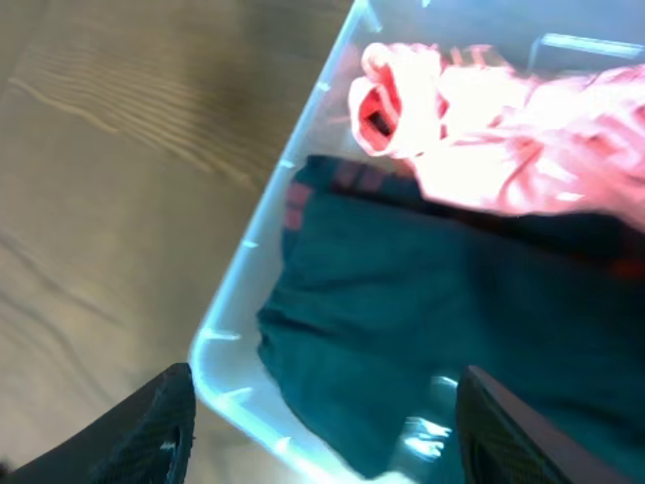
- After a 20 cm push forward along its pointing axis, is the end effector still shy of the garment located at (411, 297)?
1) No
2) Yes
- 1)
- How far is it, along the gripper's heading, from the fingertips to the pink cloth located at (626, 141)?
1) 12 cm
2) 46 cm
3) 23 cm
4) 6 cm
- 1)
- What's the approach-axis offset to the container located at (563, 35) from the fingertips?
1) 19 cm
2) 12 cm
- 1)
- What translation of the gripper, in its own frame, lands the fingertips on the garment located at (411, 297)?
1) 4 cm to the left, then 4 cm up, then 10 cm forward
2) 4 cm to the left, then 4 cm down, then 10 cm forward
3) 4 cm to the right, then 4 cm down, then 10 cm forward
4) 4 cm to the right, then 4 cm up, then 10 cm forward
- 3)
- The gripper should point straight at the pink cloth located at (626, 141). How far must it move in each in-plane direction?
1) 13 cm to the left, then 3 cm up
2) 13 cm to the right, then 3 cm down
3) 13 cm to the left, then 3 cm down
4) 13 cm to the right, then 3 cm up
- 4)
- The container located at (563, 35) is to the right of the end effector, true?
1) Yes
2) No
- 1)
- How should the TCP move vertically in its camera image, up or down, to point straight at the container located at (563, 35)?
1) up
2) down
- 1)
